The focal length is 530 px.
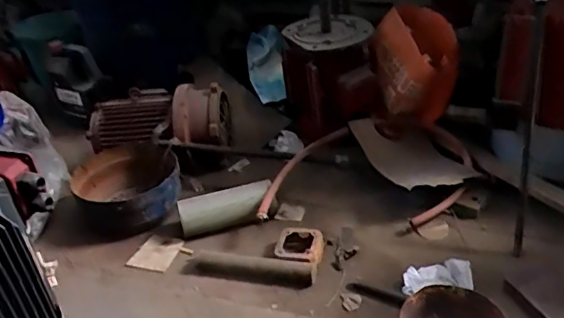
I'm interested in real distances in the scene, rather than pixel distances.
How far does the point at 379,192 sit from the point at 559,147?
42.4 cm

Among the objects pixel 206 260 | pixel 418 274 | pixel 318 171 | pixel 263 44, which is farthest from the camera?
pixel 263 44

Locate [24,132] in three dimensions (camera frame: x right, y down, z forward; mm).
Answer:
(-646, -67, 1335)

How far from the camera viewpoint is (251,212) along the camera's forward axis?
1272mm

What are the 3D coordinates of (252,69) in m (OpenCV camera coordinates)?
(-0.100, -0.304, 1.803)

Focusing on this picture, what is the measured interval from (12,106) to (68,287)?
1.575 feet

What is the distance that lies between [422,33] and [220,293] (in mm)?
784

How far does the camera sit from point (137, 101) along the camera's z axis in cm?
151.3

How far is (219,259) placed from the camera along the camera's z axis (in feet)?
3.88

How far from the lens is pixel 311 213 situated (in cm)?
133.1

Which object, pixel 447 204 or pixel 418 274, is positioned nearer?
pixel 418 274

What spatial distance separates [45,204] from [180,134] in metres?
0.61

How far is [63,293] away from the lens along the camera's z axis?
1198 millimetres

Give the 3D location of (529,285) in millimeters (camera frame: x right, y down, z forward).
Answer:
(479, 244, 1027)

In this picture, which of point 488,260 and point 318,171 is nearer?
point 488,260

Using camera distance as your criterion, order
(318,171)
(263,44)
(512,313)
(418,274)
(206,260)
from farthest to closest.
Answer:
(263,44) → (318,171) → (206,260) → (418,274) → (512,313)

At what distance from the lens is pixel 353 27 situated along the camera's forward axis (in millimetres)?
1396

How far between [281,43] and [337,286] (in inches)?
32.03

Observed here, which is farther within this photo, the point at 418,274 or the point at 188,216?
the point at 188,216

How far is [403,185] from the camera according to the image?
124.8 centimetres

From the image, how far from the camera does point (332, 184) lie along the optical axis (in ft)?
4.49

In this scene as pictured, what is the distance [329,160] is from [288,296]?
1.335 feet

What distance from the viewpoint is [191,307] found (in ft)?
3.57
